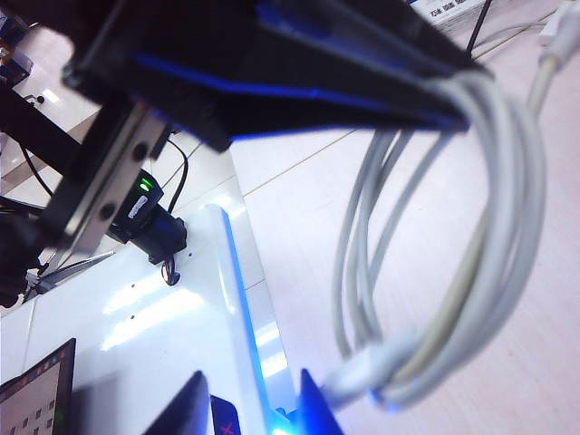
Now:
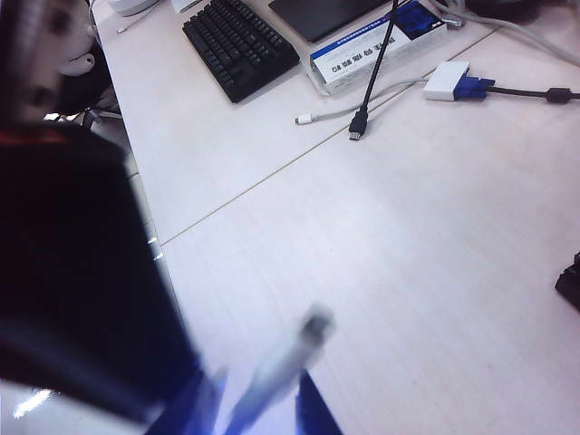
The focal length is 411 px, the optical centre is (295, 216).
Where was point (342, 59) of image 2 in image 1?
[441, 2]
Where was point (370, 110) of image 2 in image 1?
[475, 56]
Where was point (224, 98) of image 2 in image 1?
hidden
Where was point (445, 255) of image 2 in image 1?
[557, 219]
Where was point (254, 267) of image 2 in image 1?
[335, 222]
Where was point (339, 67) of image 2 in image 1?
[439, 11]
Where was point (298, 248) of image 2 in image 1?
[383, 205]
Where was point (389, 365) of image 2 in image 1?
hidden
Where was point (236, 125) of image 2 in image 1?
hidden
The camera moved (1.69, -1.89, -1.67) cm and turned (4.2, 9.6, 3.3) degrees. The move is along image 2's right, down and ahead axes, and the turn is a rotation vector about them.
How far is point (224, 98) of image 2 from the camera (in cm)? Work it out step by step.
Same point in image 1: hidden, so can't triangulate
Depth ≈ 73.0 cm
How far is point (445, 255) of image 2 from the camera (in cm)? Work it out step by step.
Same point in image 1: (557, 219)
Lens distortion: small
Without the rotation = (557, 219) rotated by (-4.2, -9.6, -3.3) degrees = (470, 236)
Parallax in x = 470 - 445 = 25 px
Pixels from centre = 470 - 295 = 175 px
Depth = (focal length * move right - pixels from centre * move ahead) / parallax = (411 * 1.69 - 175 * (-1.67)) / 25 = (694.59 - (-292.25)) / 25 = 986.84 / 25 = 39.5 cm
